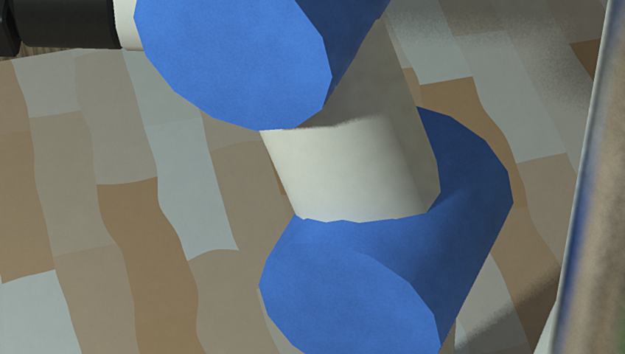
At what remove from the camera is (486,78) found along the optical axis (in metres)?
1.082

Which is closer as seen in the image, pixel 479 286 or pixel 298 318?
pixel 298 318

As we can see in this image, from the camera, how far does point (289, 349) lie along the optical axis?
943 mm

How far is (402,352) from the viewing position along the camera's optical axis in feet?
2.470

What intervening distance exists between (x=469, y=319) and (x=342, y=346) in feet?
0.659

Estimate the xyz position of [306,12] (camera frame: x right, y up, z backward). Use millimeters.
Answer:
(-2, 56, -652)

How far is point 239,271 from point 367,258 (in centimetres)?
26.4

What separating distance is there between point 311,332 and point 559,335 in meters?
0.121

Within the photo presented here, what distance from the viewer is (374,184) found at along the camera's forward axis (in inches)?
28.56

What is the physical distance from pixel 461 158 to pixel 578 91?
1.059ft

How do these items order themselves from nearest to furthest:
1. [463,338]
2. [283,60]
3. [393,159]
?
[283,60], [393,159], [463,338]

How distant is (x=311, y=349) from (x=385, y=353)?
3.5 centimetres

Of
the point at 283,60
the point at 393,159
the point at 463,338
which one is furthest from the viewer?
the point at 463,338

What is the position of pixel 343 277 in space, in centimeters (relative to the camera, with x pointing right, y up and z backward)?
(1.2, -3.9, -73.7)

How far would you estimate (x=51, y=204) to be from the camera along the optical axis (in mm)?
1014

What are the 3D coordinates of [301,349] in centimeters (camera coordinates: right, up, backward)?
(-0.4, -7.0, -77.9)

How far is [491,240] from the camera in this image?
0.777 meters

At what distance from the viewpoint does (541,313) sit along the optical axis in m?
0.958

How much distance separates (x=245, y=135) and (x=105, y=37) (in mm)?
254

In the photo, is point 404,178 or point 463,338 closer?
point 404,178

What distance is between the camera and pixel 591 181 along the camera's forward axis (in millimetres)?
627

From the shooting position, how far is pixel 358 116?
70.9 centimetres

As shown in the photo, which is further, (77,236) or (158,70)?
(77,236)
